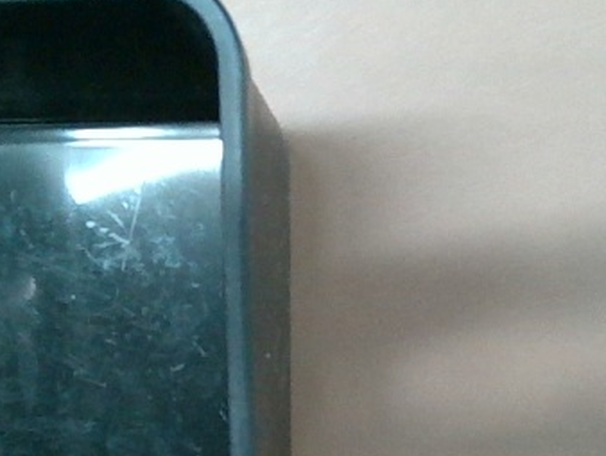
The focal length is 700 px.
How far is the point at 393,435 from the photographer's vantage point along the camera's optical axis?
0.233m

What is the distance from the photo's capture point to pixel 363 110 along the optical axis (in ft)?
0.751

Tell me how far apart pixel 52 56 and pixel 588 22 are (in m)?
0.162

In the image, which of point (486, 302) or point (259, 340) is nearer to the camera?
point (259, 340)

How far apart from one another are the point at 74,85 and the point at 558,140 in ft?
0.481

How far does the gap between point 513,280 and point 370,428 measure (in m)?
0.069

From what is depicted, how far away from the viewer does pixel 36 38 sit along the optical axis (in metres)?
0.134

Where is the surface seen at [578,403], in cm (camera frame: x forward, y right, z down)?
(22.9, 9.3, 5.9)

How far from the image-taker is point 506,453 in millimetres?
231

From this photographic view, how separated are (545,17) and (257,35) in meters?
0.091

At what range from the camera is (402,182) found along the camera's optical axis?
0.752ft

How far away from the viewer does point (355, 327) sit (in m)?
0.232

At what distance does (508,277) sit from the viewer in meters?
0.228

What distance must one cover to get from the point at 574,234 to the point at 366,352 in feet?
0.257

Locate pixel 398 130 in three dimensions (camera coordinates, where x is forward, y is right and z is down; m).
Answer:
(0.228, 0.031, -0.031)

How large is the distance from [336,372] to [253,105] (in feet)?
0.419

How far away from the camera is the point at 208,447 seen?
23.7 cm

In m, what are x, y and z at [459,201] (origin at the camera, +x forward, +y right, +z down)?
(0.228, 0.051, -0.008)

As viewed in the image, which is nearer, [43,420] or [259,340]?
[259,340]

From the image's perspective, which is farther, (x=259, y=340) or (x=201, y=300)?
(x=201, y=300)

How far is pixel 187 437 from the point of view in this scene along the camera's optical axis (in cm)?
23.7
